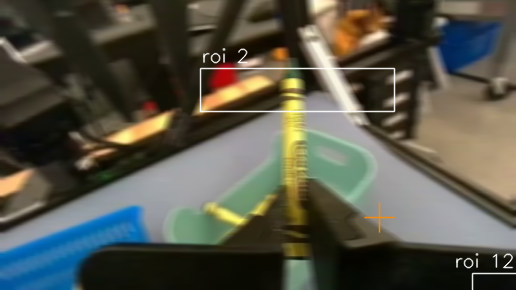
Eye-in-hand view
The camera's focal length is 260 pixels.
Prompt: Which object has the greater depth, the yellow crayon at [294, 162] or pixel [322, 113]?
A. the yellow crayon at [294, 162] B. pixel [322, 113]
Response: B. pixel [322, 113]

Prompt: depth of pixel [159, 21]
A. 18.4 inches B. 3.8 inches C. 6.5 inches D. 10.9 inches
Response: B. 3.8 inches

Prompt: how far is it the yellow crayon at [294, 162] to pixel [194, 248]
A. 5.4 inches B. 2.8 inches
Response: B. 2.8 inches

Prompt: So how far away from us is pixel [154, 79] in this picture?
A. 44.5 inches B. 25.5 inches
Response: B. 25.5 inches

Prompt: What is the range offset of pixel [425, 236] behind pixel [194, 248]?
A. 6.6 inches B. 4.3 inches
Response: A. 6.6 inches

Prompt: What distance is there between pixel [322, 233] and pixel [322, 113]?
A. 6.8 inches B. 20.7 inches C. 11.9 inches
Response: C. 11.9 inches

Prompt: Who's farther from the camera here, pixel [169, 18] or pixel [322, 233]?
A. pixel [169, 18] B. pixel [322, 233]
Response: A. pixel [169, 18]

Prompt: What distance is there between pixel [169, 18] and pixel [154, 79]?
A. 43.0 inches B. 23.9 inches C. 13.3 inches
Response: B. 23.9 inches

